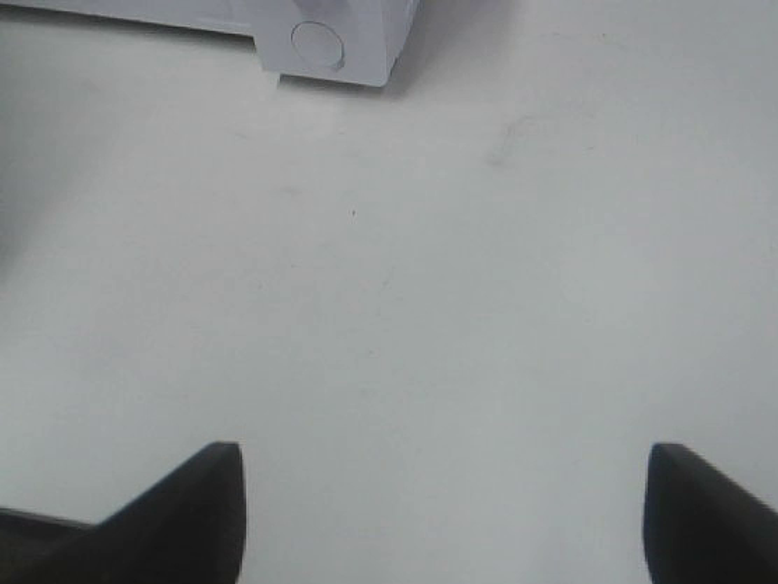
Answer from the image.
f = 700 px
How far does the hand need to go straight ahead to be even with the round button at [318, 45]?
Roughly 40.6 cm
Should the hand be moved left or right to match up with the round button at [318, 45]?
Left
